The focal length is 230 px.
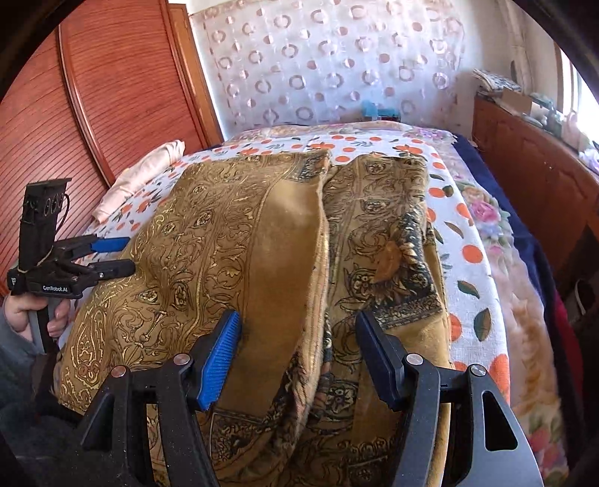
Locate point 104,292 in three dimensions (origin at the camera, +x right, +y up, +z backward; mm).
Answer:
(-151, -28, -135)

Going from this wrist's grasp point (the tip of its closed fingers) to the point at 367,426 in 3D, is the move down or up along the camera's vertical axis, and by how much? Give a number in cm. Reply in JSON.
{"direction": "down", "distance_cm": 3.7}

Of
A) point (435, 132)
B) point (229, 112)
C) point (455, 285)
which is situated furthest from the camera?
point (229, 112)

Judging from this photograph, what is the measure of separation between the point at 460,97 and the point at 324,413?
218.5 cm

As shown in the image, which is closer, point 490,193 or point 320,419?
point 320,419

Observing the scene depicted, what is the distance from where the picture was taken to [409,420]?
1.80 inches

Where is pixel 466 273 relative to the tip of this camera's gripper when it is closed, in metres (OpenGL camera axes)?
(0.120, 0.025, -0.007)

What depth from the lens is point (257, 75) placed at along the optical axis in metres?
1.567

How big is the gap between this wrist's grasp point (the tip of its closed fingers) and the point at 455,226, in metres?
0.155

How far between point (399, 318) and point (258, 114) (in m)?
2.242

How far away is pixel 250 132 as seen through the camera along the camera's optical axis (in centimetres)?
133.3

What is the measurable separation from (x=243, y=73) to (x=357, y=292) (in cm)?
224.7

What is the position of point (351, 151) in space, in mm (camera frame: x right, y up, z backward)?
(76, 148, -300)

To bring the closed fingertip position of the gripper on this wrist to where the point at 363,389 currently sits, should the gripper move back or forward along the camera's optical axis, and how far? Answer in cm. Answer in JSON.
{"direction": "back", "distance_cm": 3.8}

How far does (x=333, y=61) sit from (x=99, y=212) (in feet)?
6.318

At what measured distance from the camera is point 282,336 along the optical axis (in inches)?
4.37

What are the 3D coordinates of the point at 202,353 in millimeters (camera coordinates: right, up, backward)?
(-36, -36, -77)

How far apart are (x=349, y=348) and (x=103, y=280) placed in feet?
0.622

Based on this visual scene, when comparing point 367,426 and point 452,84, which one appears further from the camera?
point 452,84

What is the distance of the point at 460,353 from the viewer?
3.98 inches

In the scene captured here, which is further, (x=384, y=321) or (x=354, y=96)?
(x=354, y=96)

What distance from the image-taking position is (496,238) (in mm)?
443

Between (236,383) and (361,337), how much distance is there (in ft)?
0.210

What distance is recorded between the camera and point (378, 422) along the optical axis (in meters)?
0.078

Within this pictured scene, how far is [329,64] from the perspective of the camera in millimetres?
1393

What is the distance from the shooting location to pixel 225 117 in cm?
192.0

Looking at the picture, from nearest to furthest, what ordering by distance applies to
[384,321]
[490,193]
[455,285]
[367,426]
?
[367,426] → [384,321] → [455,285] → [490,193]
